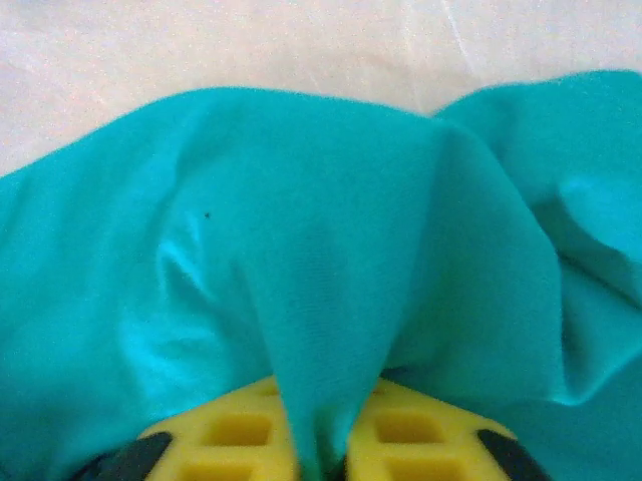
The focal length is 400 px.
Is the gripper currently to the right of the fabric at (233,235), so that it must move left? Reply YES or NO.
YES
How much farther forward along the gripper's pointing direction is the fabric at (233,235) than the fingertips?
About 3.2 cm, forward only.
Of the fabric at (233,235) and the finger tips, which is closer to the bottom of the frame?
The finger tips are nearer the bottom of the frame than the fabric at (233,235).
